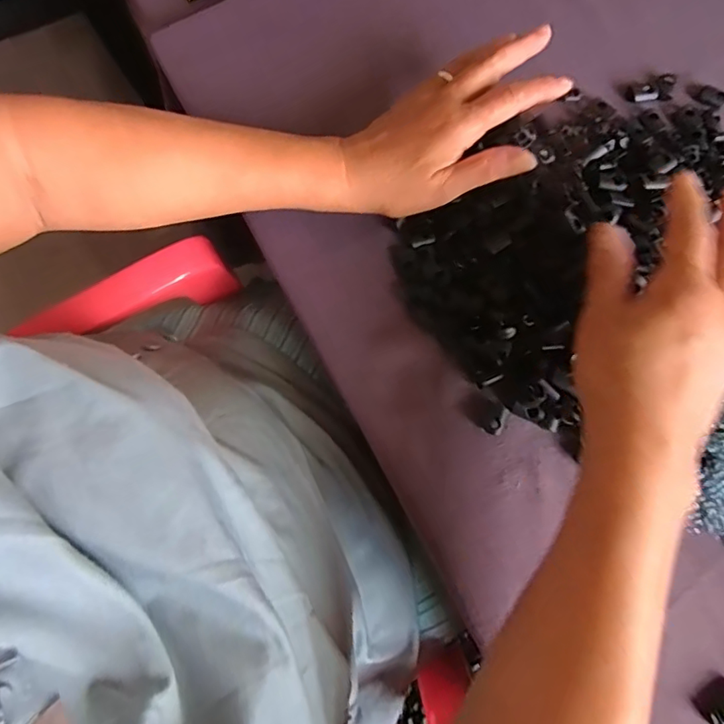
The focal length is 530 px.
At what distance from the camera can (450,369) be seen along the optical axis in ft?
1.219

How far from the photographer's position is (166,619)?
0.760ft

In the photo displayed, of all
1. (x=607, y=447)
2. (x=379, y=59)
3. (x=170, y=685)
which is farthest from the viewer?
(x=379, y=59)

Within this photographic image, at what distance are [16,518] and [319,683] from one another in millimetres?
166

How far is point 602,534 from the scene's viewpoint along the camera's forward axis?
0.926 ft

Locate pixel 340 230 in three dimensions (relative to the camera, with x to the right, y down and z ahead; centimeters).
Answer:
(-1.7, -9.9, 37.4)

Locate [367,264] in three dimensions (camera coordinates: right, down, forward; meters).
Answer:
(0.003, -0.074, 0.378)

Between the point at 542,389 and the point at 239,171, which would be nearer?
the point at 239,171

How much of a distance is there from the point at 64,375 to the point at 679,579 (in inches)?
15.21

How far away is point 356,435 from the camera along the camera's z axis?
435 mm

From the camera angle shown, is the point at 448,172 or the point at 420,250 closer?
the point at 448,172

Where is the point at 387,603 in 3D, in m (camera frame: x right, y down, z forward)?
(0.015, 0.170, 0.415)

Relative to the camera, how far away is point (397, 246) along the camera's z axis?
1.239 feet

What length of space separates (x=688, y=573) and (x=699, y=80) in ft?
1.211

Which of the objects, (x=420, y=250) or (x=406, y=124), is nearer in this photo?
(x=406, y=124)

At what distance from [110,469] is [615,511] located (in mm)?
236

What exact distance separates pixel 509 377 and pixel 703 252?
13.2 centimetres

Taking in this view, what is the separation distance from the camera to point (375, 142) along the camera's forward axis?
0.338 metres

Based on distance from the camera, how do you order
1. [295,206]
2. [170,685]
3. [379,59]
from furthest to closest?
[379,59]
[295,206]
[170,685]

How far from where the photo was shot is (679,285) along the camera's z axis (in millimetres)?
282

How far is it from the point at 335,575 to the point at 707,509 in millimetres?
245

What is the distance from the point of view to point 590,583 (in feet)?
0.917

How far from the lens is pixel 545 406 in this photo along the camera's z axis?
36.8 centimetres
